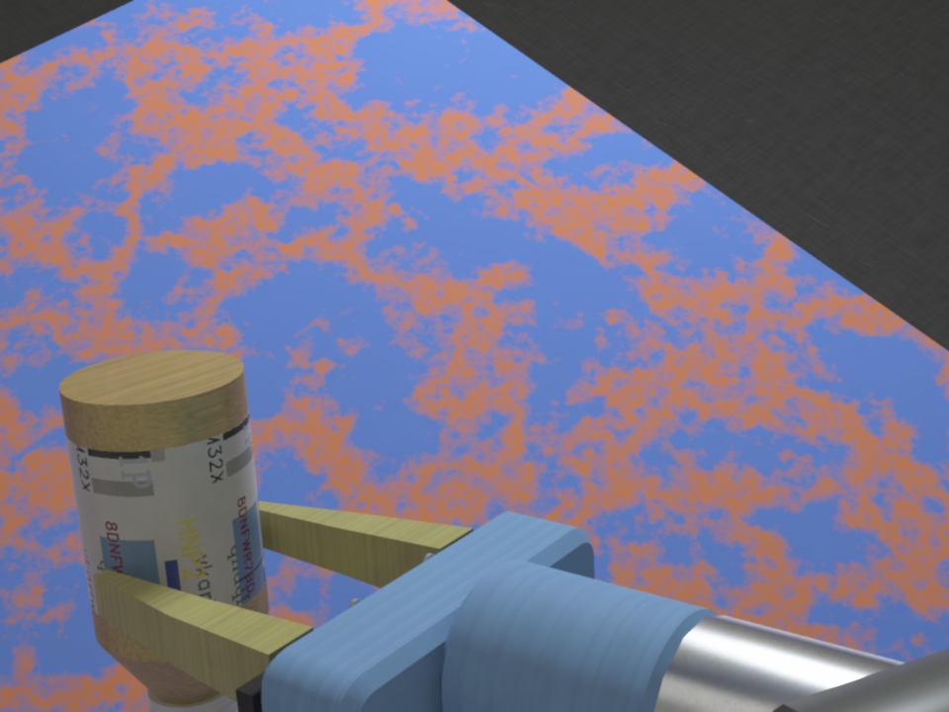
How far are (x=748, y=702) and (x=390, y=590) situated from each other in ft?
0.366

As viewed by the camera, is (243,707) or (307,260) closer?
(243,707)

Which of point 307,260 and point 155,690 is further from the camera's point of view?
point 307,260

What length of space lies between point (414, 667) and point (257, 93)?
58.3 centimetres

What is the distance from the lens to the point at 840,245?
1.755 meters

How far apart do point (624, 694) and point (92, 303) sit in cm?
50.3

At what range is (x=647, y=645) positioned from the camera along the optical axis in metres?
0.322

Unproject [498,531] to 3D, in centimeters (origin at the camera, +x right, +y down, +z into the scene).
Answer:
(0.7, 5.4, 40.7)

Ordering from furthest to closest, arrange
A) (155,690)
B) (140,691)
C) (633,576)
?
1. (633,576)
2. (140,691)
3. (155,690)

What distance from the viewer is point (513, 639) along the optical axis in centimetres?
33.8

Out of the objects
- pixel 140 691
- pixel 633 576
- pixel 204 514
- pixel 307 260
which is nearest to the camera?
pixel 204 514

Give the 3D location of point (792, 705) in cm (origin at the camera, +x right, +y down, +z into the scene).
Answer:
(6.9, 7.6, 29.0)

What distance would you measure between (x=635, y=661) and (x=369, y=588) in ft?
1.075

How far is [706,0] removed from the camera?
208.0cm

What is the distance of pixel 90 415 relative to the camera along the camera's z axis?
1.324 feet

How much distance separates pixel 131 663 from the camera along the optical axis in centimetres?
42.8

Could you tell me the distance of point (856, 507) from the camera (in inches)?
26.35

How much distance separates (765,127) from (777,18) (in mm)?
257

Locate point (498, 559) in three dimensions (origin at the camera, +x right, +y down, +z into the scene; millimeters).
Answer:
(7, 60, 389)

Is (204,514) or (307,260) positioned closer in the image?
(204,514)

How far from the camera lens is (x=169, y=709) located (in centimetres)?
44.6

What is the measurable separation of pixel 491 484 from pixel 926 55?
1.585 m

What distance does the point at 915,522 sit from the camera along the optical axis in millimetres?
665
